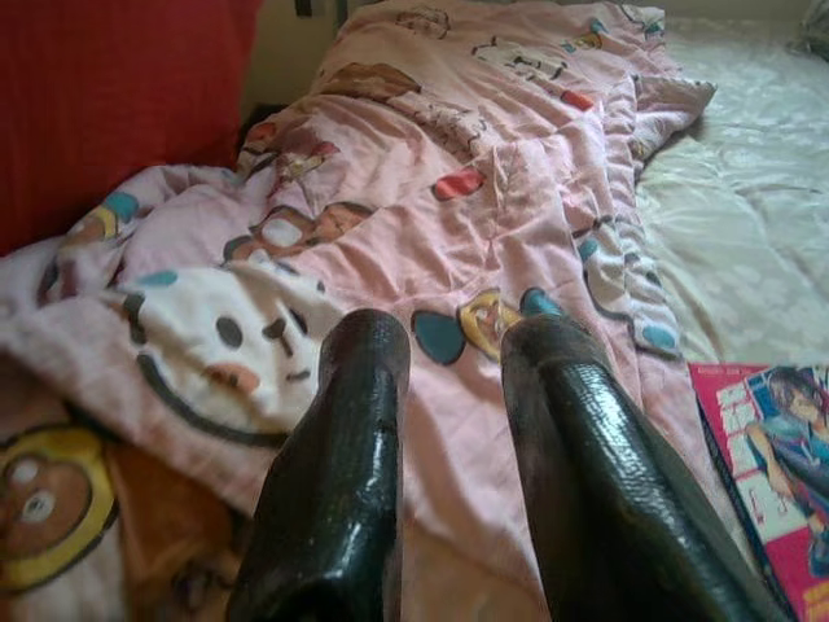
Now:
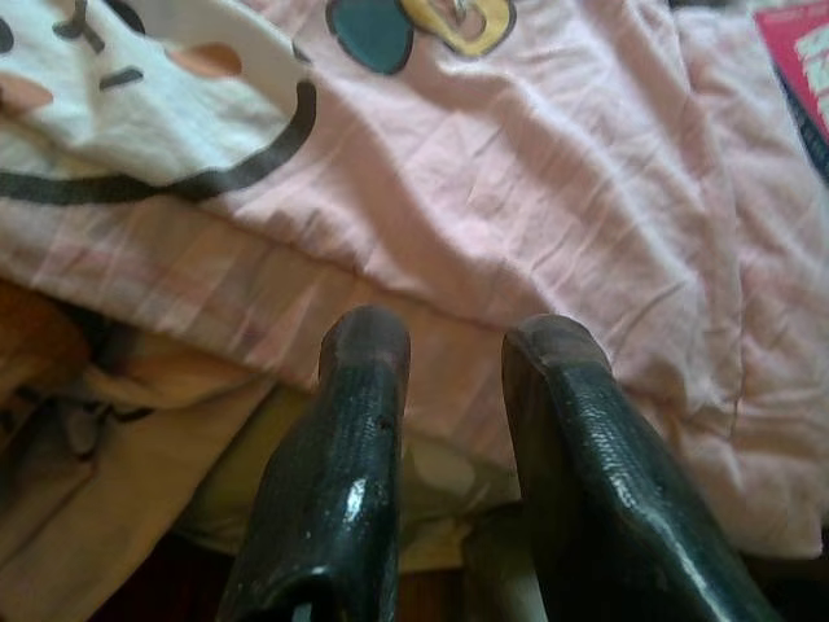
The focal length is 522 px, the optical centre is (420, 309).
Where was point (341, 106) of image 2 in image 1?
[416, 400]
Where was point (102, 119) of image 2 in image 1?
[285, 400]
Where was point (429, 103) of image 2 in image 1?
[469, 392]
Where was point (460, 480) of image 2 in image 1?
out of view
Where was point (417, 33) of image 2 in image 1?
[468, 344]
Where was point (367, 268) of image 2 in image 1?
[416, 514]
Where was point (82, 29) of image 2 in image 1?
[278, 335]
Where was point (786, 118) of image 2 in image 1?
[702, 451]
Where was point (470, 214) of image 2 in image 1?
[487, 484]
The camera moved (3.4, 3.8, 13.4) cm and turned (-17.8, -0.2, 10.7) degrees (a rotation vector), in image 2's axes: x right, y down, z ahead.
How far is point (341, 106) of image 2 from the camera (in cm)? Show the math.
Match in image 1: (416, 400)
Lens distortion: small
Corrected for the turn = (416, 400) rotated by (17.8, 0.2, -10.7) degrees = (420, 236)
Disparity in y = 236 - 106 = 130 px
Pixels from centre = 236 - 309 = -73 px
Depth = (focal length · move down - pixels from centre · move ahead) / disparity = (522 · 3.8 - (-73) · 13.4) / 130 = (1983.6 - (-978.2)) / 130 = 2961.8 / 130 = 22.8 cm
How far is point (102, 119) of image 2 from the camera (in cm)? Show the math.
Match in image 1: (285, 400)
Lens distortion: small
Corrected for the turn = (285, 400) rotated by (17.8, 0.2, -10.7) degrees = (293, 261)
Disparity in x = 293 - 102 = 191 px
Pixels from centre = 293 - 420 = -127 px
Depth = (focal length · move right - pixels from centre · move ahead) / disparity = (522 · 3.4 - (-127) · 13.4) / 191 = (1774.8 - (-1701.8)) / 191 = 3476.6 / 191 = 18.2 cm
